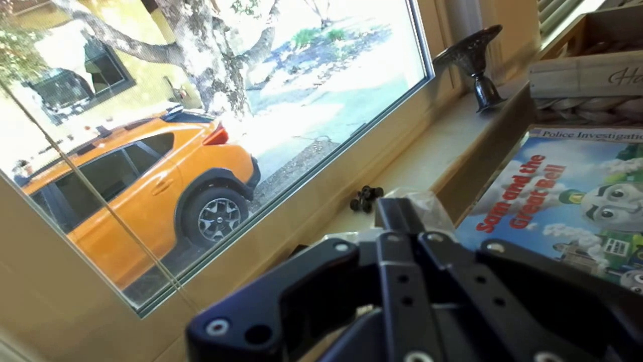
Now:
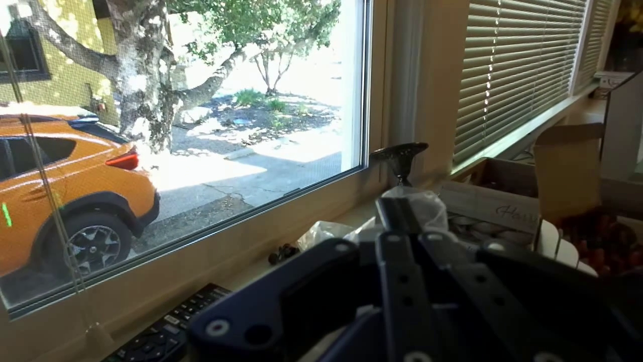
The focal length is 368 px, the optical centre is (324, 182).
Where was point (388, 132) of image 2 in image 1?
[448, 28]
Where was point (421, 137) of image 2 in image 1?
[491, 18]
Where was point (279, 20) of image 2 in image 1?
out of view
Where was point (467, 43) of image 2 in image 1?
out of view
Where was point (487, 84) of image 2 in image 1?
out of view
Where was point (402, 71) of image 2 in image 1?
out of view
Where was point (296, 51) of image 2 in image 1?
out of view
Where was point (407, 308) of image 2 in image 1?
on the gripper
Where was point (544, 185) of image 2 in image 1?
out of view
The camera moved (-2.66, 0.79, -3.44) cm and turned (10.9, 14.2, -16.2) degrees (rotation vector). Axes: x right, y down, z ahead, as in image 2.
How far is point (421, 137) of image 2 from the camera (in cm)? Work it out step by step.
Match in image 1: (491, 18)
Lens distortion: small
With the camera's turn undone = (491, 18) rotated by (-10.9, -14.2, 16.2) degrees = (410, 139)
Parallax in x = 410 − 421 = -11 px
Pixels from centre = 410 − 324 = 86 px
Depth = (focal length × move right − pixels from centre × move ahead) / parallax = (368 × (-2.66) − 86 × (-3.44)) / (-11) = (-978.88 − (-295.84)) / (-11) = -683.04 / (-11) = 62.1 cm
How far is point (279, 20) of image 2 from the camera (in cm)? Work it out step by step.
Match in image 1: out of view, so can't triangulate
Estimated depth ≈ 45.4 cm
